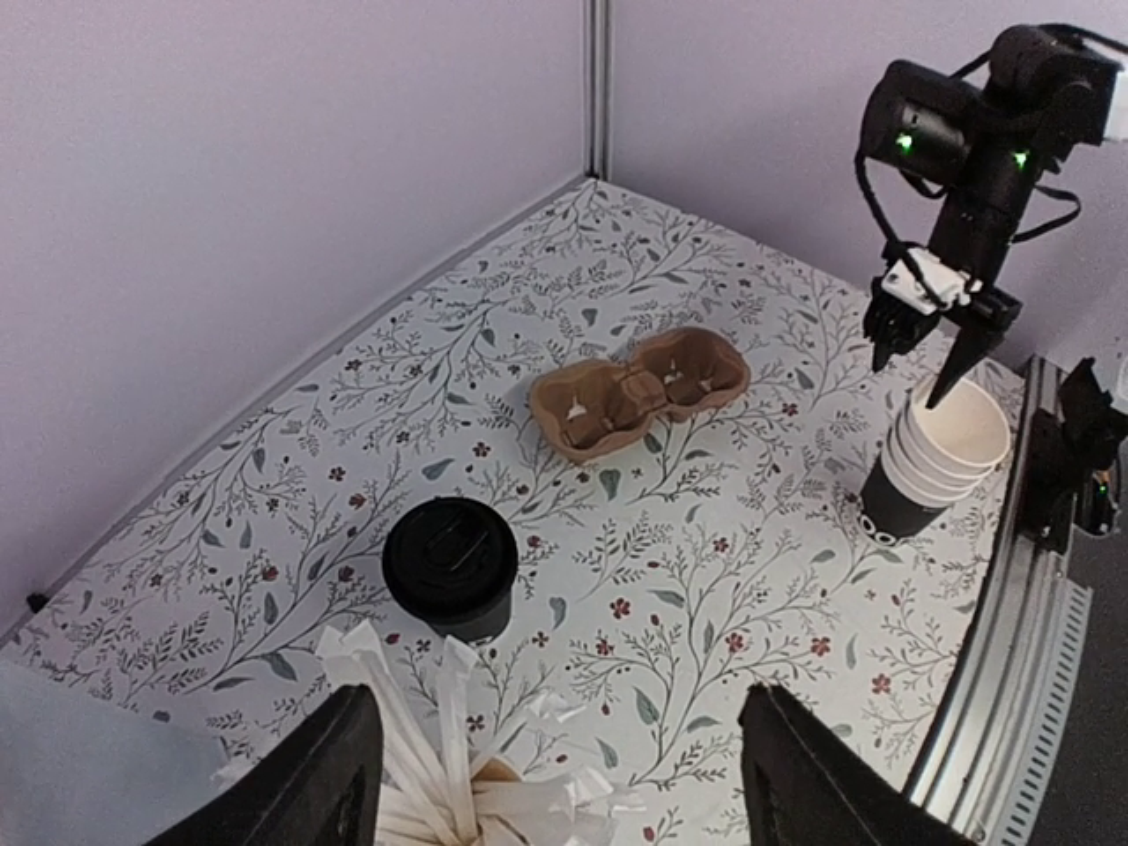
The width of the lid located at (452, 547) is 3 inches.
The top cup located at (964, 432) appears at a camera distance of 16 inches.
The distance from the camera to the lid located at (452, 547) is 15 inches.
